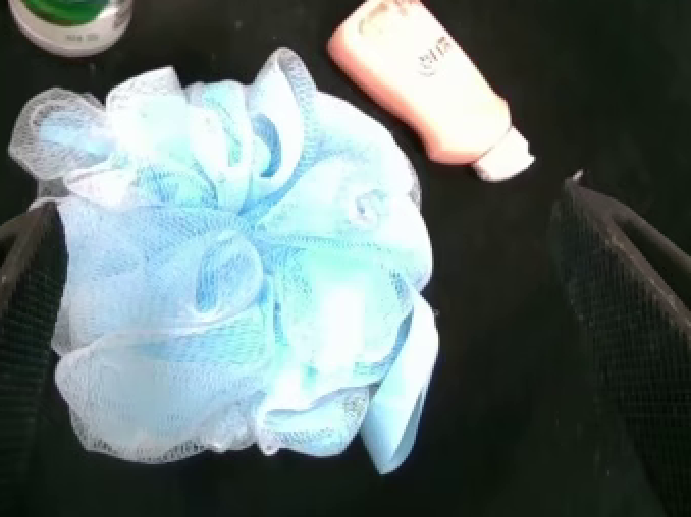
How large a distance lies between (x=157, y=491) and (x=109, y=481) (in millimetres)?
19

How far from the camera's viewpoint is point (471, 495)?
0.997ft

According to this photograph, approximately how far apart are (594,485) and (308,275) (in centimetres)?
21.9

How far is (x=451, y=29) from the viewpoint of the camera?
376 millimetres

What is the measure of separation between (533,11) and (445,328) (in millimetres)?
214

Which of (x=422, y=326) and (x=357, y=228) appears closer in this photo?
(x=357, y=228)

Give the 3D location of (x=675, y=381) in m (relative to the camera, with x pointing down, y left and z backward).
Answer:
(0.016, -0.042, -0.092)

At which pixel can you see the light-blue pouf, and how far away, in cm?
[235, 290], 18.0 cm

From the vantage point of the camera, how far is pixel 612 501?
33.9 cm

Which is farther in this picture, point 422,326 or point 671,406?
point 422,326

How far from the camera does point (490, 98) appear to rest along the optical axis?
0.337 m

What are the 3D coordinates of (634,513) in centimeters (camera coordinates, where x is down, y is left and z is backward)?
(12.4, -13.8, -34.3)

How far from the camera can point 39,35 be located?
256 millimetres

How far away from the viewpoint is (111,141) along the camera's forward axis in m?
0.189

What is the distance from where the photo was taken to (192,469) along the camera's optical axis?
0.816 feet

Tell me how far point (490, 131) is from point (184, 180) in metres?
0.191

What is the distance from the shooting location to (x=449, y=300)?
0.326m

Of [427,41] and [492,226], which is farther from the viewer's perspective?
[492,226]
